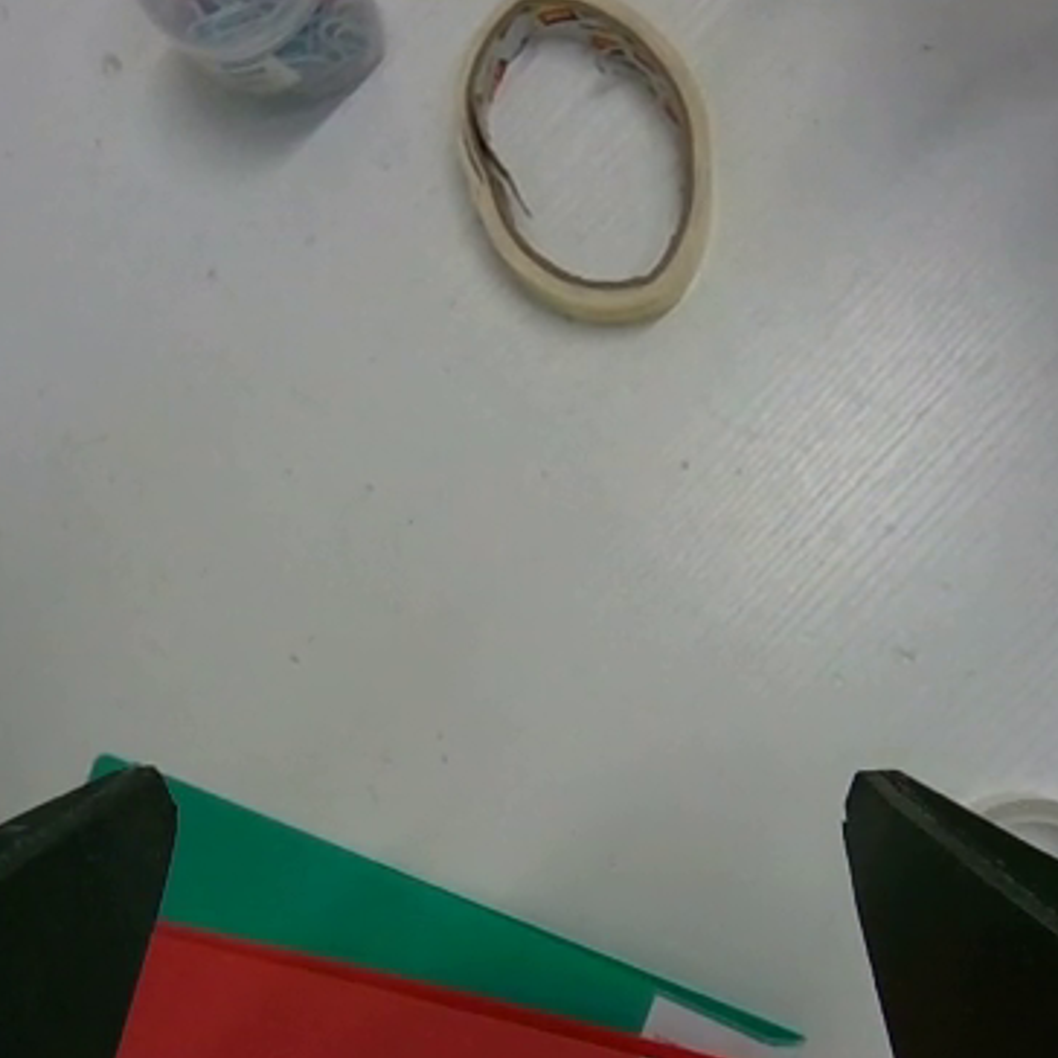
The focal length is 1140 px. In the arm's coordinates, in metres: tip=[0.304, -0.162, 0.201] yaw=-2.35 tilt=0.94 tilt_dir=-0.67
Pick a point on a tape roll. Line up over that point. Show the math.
Tape roll: pixel (550, 7)
Spot straight below the gripper: (632, 754)
Offset right in the image: about -0.022 m
Offset up in the image: about 0.233 m
Image right, in the arm's axes = (cos(yaw), sin(yaw)) = (cos(-2.35), sin(-2.35)) = (-0.703, -0.711)
Image up, in the arm's axes = (-sin(yaw), cos(yaw)) = (0.711, -0.703)
Move = offset right * image right + offset up * image up = -0.022 * (-0.703, -0.711) + 0.233 * (0.711, -0.703) = (0.181, -0.148) m
New position = tip + move = (0.304, -0.162) + (0.181, -0.148) = (0.485, -0.310) m
Length of the move = sqrt(0.181^2 + (-0.148)^2) = 0.234 m
Lined up before the move (within 0.02 m)? 0.234 >= 0.02, so no
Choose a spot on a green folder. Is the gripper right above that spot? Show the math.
Green folder: pixel (254, 879)
Spot straight below the gripper: (632, 754)
Offset right in the image: about -0.123 m
Offset up in the image: about -0.040 m
Image right, in the arm's axes = (cos(yaw), sin(yaw)) = (cos(-2.35), sin(-2.35)) = (-0.703, -0.711)
Image up, in the arm's axes = (-sin(yaw), cos(yaw)) = (0.711, -0.703)
Move = offset right * image right + offset up * image up = -0.123 * (-0.703, -0.711) + (-0.040) * (0.711, -0.703) = (0.058, 0.116) m
New position = tip + move = (0.304, -0.162) + (0.058, 0.116) = (0.362, -0.046) m
Length of the move = sqrt(0.058^2 + 0.116^2) = 0.130 m
Lined up (within 0.02 m)? 0.130 >= 0.02, so no
